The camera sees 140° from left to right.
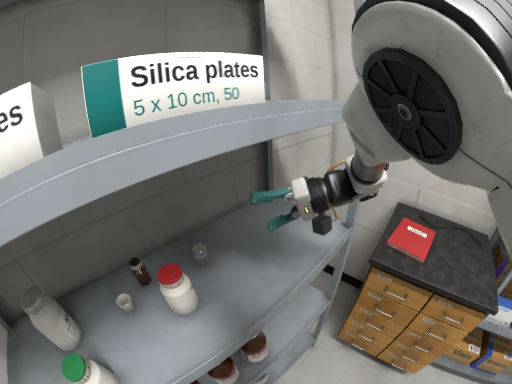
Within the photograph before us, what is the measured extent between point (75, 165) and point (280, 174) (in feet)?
3.011

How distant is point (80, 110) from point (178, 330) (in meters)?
0.567

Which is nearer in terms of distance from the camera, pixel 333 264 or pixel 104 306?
pixel 104 306

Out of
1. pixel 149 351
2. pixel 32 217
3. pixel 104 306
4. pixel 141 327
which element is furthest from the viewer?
pixel 104 306

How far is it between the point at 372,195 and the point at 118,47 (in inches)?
26.45

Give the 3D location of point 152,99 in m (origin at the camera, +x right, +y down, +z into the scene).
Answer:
(-0.099, -0.088, 0.169)

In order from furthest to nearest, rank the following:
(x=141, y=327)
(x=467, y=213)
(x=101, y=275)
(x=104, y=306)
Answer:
(x=467, y=213)
(x=101, y=275)
(x=104, y=306)
(x=141, y=327)

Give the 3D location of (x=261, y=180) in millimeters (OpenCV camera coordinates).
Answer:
(24, -50, 906)

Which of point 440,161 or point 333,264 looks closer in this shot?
point 440,161

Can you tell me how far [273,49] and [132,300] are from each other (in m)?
1.000

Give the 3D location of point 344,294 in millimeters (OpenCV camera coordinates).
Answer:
(737, 854, 1492)

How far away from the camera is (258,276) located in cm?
51.2

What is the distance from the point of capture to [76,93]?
0.334 metres

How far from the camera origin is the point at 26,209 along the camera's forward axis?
0.083m

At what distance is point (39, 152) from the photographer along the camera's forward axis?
4.11 inches

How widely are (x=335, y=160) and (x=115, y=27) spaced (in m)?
1.354

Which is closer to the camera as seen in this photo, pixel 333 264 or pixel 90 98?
pixel 90 98

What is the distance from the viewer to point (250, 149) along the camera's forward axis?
80.7 centimetres

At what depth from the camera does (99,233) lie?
1.560 feet

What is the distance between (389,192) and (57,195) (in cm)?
139.4

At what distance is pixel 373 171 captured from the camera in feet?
0.755

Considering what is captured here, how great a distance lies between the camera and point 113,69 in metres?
0.132

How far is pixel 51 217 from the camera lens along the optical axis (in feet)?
0.326
